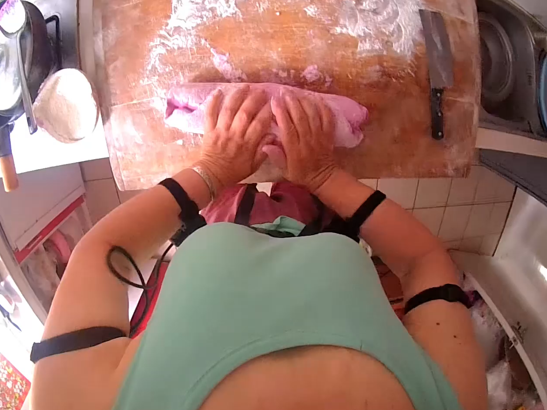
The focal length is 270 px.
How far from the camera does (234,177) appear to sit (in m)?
0.44

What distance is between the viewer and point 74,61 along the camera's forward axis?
1.354ft

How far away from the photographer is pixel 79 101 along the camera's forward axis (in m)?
0.42

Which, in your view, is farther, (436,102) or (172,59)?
(436,102)

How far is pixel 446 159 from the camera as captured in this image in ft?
1.77

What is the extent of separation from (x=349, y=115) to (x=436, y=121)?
241 mm

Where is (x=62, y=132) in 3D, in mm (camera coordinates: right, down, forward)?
(-443, -158, 420)

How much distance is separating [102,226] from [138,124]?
0.846 feet

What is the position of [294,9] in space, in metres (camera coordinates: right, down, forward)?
(0.048, -0.350, 0.386)

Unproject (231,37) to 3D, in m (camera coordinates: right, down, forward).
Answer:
(-0.067, -0.301, 0.406)

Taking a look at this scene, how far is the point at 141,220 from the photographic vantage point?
324mm

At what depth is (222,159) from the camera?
42.1 centimetres

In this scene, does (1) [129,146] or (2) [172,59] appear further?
(1) [129,146]

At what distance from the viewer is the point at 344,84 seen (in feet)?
1.50

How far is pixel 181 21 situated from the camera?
0.38 meters

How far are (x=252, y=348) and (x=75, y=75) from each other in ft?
1.83

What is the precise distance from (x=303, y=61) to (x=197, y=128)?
22.6 centimetres

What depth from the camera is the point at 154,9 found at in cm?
36.0

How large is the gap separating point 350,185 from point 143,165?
401 mm

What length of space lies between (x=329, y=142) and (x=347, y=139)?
38mm
